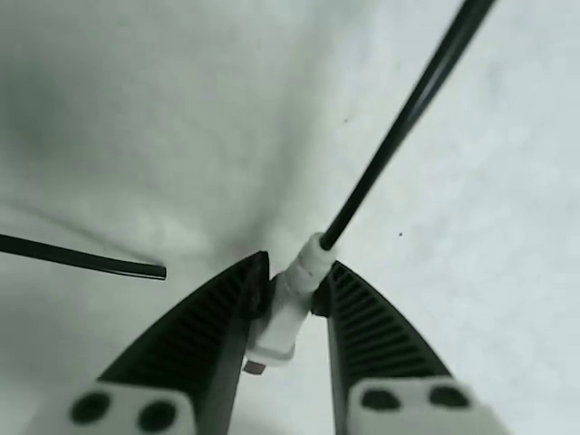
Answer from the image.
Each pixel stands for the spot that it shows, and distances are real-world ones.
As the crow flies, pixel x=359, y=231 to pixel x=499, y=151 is 4.4 cm.
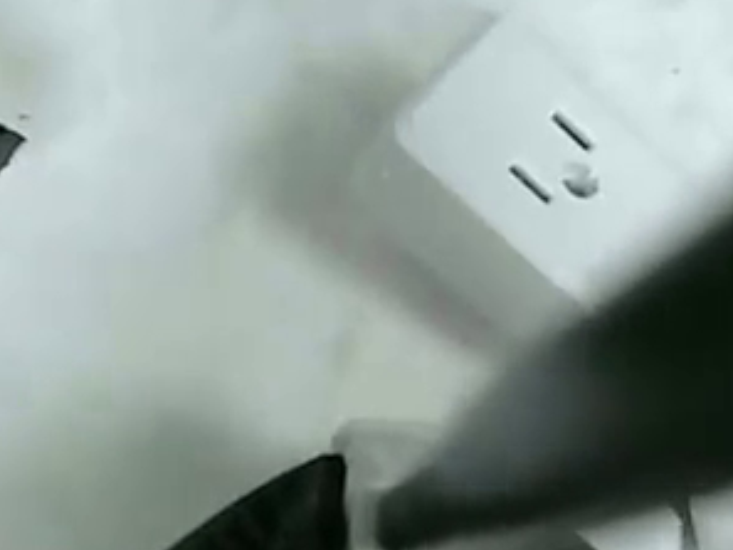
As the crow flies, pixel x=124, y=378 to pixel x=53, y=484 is 1.9 cm.
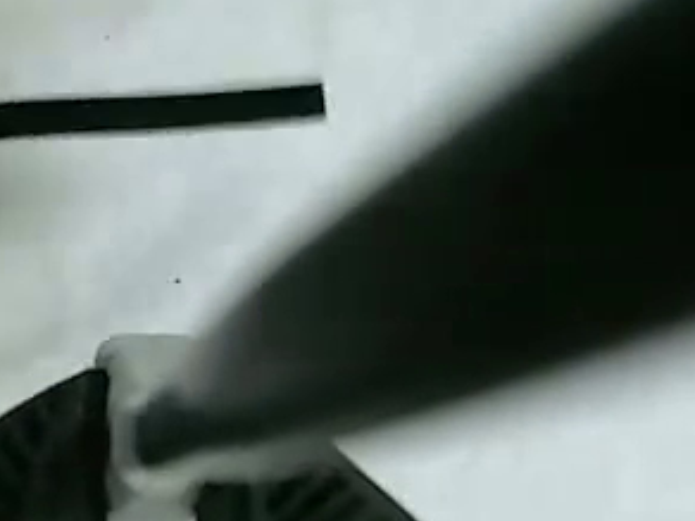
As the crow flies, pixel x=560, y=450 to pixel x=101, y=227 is 9.1 cm.
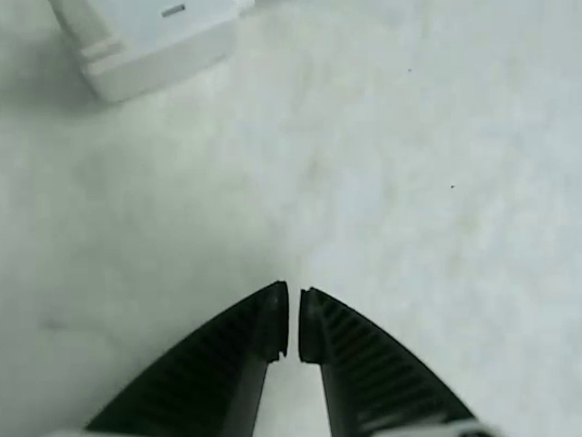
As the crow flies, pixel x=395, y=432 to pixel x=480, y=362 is 7.2 cm.
